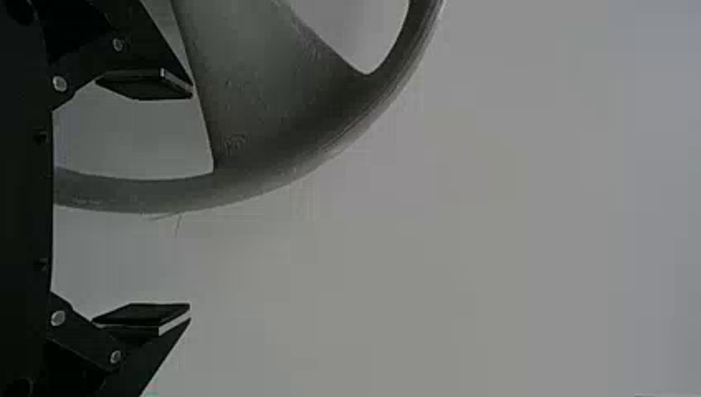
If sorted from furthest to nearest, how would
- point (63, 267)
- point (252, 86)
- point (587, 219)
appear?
point (587, 219), point (63, 267), point (252, 86)

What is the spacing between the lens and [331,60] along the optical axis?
0.479 ft

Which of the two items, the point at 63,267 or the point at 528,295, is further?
the point at 528,295

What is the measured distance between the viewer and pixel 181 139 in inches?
9.67

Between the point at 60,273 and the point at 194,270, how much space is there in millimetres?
90

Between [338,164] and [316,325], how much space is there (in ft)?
0.399

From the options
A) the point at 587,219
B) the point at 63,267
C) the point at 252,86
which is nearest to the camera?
the point at 252,86

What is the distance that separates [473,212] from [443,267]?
0.048m

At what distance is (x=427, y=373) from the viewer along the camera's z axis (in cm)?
28.3

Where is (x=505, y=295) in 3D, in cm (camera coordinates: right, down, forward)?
(12.3, 7.5, 28.5)

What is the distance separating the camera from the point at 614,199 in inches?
11.38

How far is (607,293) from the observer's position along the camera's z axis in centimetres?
29.7

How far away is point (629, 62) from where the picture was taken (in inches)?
10.98

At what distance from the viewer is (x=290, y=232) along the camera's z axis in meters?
0.260

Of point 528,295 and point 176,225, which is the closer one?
point 176,225

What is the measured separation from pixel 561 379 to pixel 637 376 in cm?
7.2

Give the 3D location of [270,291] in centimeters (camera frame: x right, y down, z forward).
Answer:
(-6.0, 6.6, 26.3)

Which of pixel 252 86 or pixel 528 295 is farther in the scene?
pixel 528 295

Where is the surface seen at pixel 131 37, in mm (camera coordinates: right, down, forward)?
(-67, -50, 107)

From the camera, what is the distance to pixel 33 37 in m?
0.077

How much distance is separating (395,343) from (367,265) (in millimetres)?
67

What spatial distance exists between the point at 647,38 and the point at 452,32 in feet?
0.528

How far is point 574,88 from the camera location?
10.85 inches
